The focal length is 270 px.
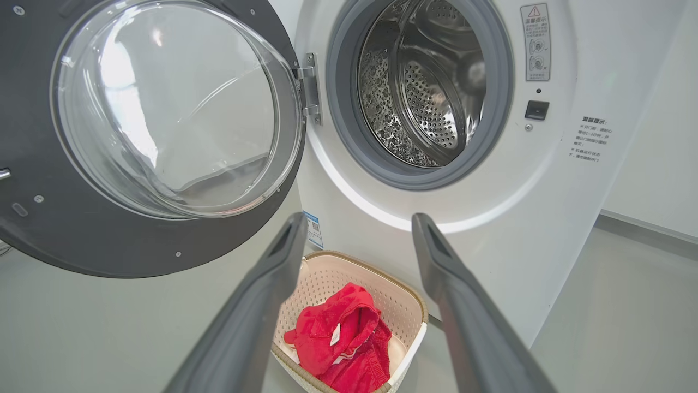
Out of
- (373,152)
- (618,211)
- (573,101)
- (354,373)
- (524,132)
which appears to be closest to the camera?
(573,101)

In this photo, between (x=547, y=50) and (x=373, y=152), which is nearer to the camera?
(x=547, y=50)

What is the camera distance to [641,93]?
0.230 m

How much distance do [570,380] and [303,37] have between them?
0.797 m

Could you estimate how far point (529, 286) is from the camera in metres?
0.385

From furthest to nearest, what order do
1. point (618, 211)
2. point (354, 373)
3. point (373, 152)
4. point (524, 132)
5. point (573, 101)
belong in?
1. point (618, 211)
2. point (373, 152)
3. point (354, 373)
4. point (524, 132)
5. point (573, 101)

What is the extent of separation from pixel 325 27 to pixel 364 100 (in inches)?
5.74

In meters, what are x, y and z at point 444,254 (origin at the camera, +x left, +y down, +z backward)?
(-0.031, 0.019, -0.083)

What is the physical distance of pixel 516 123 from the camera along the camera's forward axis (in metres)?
0.328

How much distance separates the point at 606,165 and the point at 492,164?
12.2 centimetres

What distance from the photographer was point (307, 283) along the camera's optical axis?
59.3 cm

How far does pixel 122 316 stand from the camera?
645 mm

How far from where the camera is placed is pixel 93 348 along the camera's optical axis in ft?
1.871

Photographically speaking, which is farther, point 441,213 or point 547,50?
point 441,213

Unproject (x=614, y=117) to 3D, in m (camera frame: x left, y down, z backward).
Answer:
(-0.264, -0.075, -0.250)

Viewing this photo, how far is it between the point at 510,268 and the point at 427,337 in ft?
0.828

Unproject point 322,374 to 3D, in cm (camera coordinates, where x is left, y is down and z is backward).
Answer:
(4.0, 30.3, -44.7)

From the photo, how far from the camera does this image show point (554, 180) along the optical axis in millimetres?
309

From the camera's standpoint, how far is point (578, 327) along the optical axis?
548 mm

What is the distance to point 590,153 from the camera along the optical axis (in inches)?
10.81

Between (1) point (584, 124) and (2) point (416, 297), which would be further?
(2) point (416, 297)

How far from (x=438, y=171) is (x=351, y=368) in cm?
36.0

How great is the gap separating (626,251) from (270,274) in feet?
3.514
